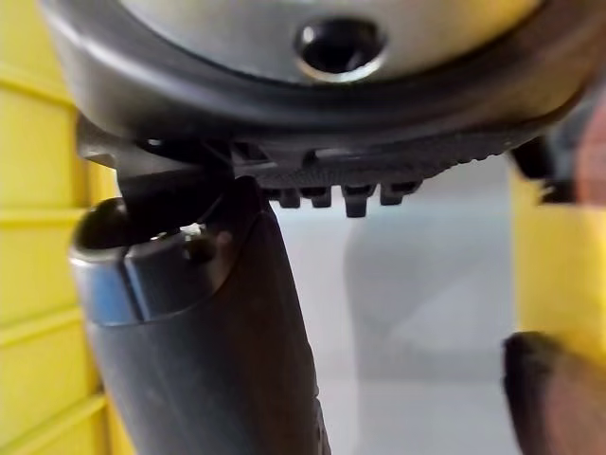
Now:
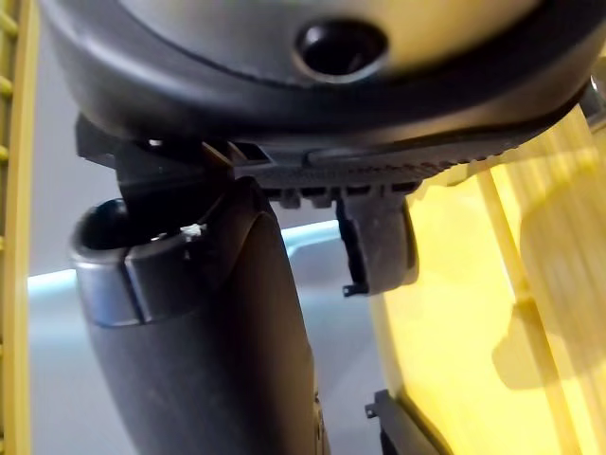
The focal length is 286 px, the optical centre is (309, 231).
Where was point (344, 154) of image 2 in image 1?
on the gripper
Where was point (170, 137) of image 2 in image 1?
on the gripper
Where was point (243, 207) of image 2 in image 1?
on the gripper
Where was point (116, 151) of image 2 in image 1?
on the gripper
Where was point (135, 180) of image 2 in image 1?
on the gripper
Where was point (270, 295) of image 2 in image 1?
on the gripper
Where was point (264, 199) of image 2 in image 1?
on the gripper
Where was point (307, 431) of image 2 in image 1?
on the gripper
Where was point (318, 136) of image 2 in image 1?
on the gripper
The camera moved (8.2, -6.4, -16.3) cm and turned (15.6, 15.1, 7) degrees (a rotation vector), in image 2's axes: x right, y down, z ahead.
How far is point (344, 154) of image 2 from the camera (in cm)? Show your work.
In image 1: it moves with the camera, so can't triangulate
Estimated depth: about 6.7 cm
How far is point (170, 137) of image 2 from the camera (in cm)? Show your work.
In image 1: it moves with the camera, so can't triangulate
Estimated depth: about 6.4 cm
